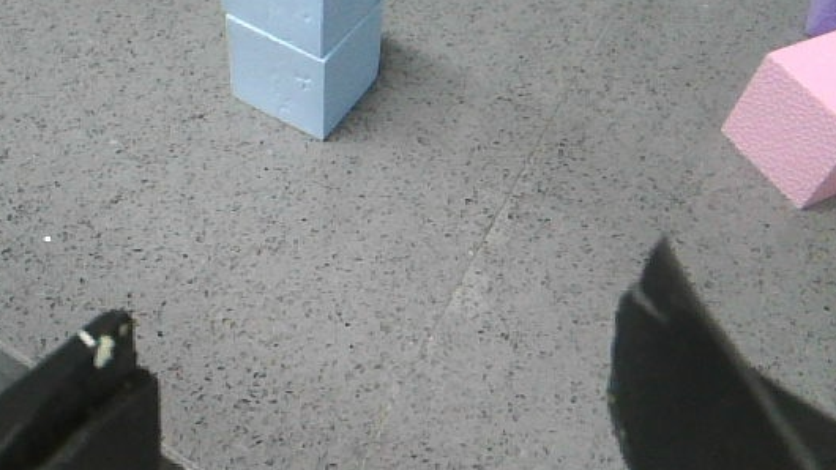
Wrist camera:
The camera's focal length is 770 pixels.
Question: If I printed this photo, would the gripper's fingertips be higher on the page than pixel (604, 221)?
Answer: No.

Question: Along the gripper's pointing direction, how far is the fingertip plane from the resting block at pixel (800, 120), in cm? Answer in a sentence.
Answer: For the fingertips to be even with the resting block at pixel (800, 120), the arm must advance 27.3 cm.

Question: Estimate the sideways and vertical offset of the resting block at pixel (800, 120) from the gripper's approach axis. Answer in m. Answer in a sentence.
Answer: To center the resting block at pixel (800, 120) on the tool axis, the gripper moves 0.213 m right and 0.053 m down.

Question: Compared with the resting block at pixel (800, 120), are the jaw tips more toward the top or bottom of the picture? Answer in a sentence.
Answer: The jaw tips are closer to the bottom edge than the resting block at pixel (800, 120).

